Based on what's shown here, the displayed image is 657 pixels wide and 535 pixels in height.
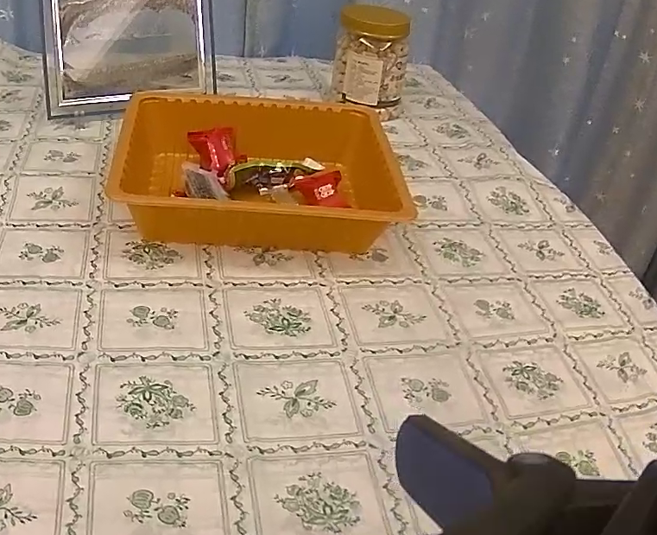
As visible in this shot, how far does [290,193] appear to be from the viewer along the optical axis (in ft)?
2.131

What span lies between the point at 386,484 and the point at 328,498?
42 millimetres

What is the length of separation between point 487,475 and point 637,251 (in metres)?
1.646

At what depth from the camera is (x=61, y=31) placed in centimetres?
68.3

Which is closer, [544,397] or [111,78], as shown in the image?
[544,397]

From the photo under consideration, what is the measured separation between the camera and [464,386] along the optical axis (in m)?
0.490

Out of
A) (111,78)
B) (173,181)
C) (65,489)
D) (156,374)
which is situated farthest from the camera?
(111,78)

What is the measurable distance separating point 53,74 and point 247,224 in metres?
0.343

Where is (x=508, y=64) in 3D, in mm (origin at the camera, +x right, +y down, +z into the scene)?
(373, -397, 1216)

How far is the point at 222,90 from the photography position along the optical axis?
868 mm

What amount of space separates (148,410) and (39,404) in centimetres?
7.6

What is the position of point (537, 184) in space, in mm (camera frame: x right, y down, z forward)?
(266, -101, 777)

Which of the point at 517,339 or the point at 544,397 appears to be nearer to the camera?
the point at 544,397

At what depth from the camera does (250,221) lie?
55.6 centimetres

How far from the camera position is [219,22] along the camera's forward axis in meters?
0.964

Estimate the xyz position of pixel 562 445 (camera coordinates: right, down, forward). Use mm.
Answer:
(183, 131, 455)

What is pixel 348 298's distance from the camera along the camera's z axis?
552 mm

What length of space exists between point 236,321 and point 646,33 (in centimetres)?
124.0

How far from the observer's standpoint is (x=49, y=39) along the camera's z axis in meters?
0.679

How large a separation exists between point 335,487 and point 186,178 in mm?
341

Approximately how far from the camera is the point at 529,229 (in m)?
0.694

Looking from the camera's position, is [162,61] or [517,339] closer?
[517,339]

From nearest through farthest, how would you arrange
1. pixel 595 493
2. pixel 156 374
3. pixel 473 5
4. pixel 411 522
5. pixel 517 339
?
pixel 595 493, pixel 411 522, pixel 156 374, pixel 517 339, pixel 473 5
